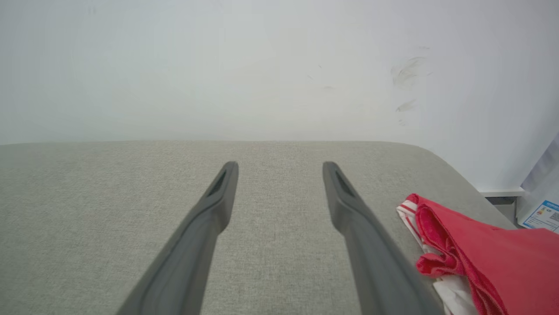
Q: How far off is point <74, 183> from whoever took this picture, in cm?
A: 31.7 centimeters
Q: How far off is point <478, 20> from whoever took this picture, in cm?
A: 46.3 centimeters
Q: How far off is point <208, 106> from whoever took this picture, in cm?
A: 57.9 centimeters
